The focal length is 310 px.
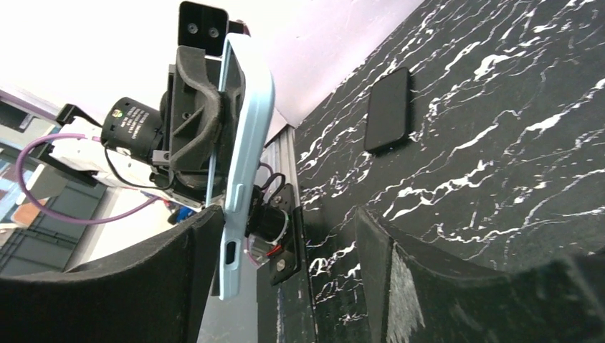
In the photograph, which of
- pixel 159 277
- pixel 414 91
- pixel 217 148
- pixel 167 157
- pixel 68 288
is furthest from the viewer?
pixel 414 91

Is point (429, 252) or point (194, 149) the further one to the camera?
point (194, 149)

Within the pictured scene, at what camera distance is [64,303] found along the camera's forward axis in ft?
0.16

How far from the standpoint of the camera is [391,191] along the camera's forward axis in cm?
41.6

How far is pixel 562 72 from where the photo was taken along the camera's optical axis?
31.6cm

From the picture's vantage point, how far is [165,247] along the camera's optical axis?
3.56 inches

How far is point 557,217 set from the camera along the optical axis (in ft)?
0.86

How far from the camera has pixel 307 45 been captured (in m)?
0.64

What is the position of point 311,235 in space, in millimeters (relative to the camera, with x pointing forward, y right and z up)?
(504, 15, -104)

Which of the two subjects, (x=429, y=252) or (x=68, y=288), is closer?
(x=68, y=288)

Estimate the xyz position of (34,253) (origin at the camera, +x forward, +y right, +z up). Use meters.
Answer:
(1.881, -1.641, -0.502)

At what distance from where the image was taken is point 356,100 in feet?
1.94

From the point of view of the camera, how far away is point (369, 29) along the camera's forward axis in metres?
0.63

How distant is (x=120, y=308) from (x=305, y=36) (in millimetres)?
643

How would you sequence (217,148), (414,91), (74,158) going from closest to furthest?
(217,148) → (74,158) → (414,91)

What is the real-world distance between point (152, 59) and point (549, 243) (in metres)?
0.69

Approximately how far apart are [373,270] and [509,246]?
0.779ft

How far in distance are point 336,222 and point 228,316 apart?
0.29 m

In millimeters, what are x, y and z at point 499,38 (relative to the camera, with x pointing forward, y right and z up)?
(399, 256, 172)

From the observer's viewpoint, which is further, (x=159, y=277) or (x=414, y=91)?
(x=414, y=91)

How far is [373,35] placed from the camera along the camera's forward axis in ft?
2.08

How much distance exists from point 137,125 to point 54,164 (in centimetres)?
23.5

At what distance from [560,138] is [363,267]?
0.28 metres
